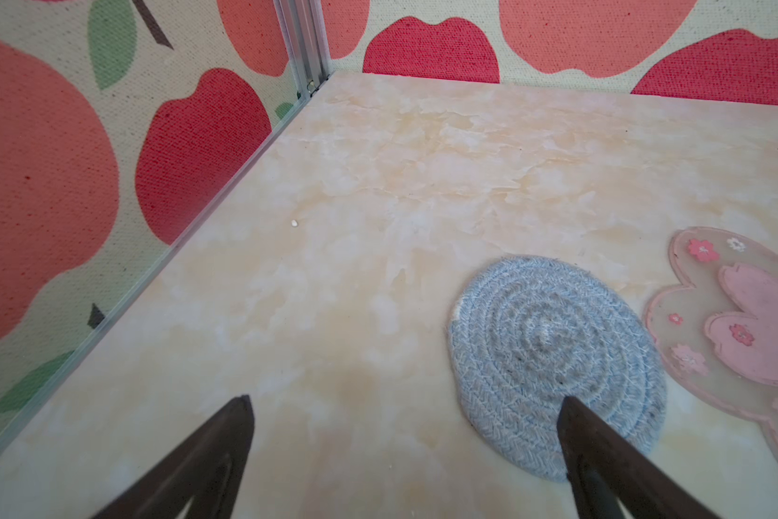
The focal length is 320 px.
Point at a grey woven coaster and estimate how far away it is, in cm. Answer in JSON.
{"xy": [546, 337], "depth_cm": 16.8}
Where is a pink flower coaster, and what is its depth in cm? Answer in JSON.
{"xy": [756, 331], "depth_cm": 16.9}
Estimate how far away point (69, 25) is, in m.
0.198
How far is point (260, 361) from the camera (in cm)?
17.1
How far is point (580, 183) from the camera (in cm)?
25.2
